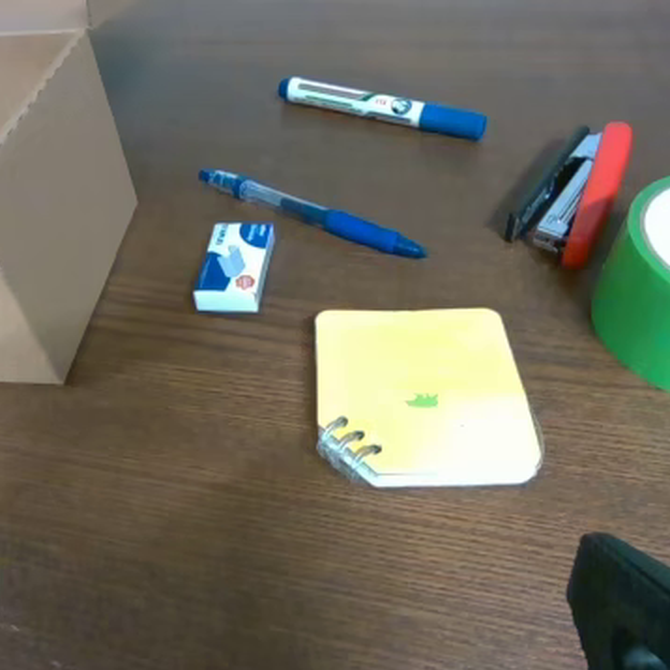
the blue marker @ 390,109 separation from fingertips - 34.6 cm
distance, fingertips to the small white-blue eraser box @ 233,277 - 20.6 cm
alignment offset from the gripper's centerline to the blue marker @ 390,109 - right: 6.5 cm and up: 4.2 cm
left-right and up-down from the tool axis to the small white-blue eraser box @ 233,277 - left: 2.5 cm and down: 2.4 cm
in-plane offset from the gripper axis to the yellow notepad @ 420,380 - right: 5.4 cm and down: 4.7 cm
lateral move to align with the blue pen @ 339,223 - right: 2.8 cm
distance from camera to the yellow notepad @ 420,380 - 24.5 cm
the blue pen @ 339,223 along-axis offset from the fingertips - 24.2 cm
